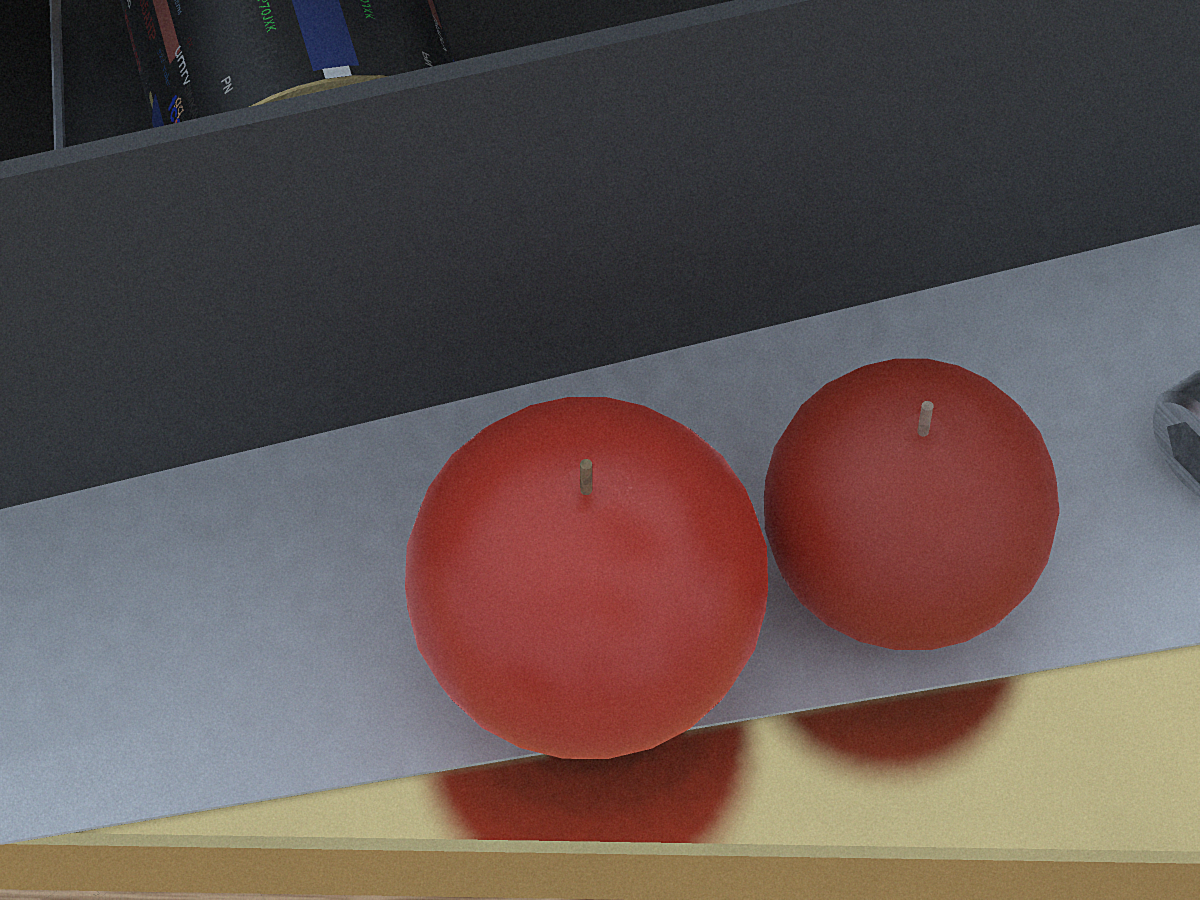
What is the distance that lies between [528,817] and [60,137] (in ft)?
0.717

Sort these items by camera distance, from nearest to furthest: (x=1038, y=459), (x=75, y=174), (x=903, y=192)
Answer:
(x=75, y=174)
(x=1038, y=459)
(x=903, y=192)

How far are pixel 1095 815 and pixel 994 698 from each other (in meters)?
0.036

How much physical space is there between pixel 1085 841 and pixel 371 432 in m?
0.194

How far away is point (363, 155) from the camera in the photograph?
0.622m

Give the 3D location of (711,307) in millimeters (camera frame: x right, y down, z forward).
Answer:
(27, -34, 708)

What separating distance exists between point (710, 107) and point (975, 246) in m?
0.105

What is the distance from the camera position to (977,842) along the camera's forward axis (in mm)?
650

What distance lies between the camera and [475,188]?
64.3cm

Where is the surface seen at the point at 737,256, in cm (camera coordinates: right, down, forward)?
(3.2, -4.6, 69.3)

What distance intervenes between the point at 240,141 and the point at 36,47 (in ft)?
0.552

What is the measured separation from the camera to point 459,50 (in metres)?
0.765

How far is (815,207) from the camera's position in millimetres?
685

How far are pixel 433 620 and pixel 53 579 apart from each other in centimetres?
11.1

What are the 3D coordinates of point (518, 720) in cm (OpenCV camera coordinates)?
(-1.7, 5.7, 61.9)

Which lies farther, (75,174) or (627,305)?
(627,305)

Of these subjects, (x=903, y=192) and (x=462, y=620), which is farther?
(x=903, y=192)

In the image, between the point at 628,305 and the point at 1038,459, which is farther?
the point at 628,305

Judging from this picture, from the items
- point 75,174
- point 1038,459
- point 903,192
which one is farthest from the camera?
point 903,192

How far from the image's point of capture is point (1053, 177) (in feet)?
2.306

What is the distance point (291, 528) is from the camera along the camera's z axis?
2.267 feet

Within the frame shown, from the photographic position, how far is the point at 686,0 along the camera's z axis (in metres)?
0.774

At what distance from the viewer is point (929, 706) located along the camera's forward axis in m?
0.668
